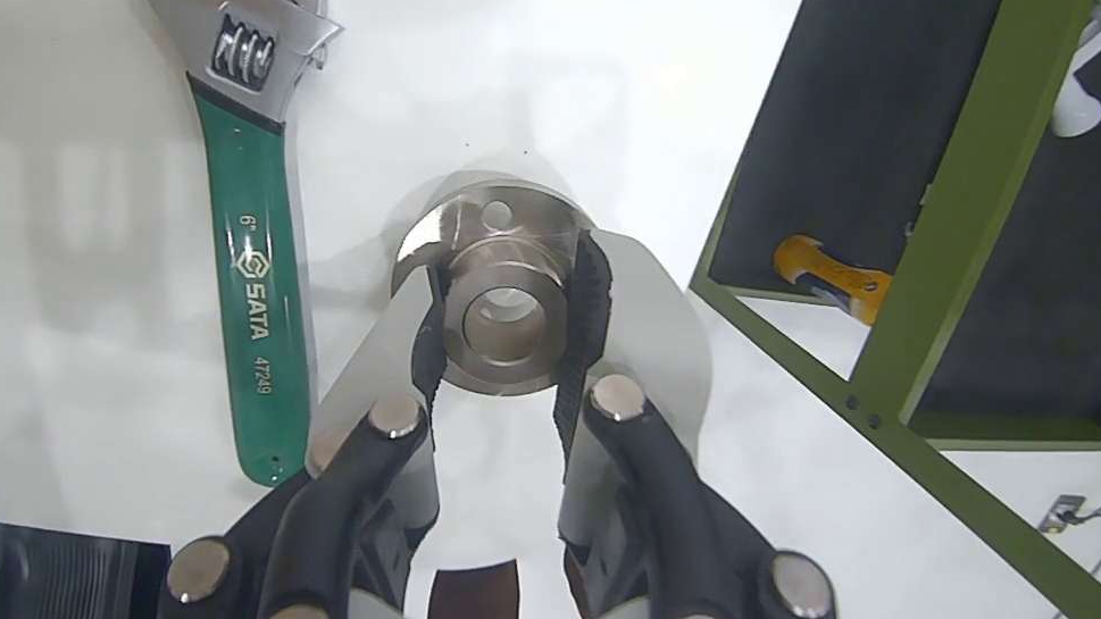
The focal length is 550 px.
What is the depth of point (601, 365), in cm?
9.9
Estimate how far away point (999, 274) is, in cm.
41.7
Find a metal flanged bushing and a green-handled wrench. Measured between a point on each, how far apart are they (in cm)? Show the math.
Metal flanged bushing: pixel (500, 240), depth ≈ 12.8 cm
Green-handled wrench: pixel (247, 40), depth ≈ 11.7 cm
Difference across the image ≈ 6.9 cm
Depth difference = 12.8 − 11.7 = 1.1 cm
Distance = √(difference across the image² + depth difference²) = √(6.9² + 1.1²) = 7.0 cm
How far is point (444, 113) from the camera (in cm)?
13.5
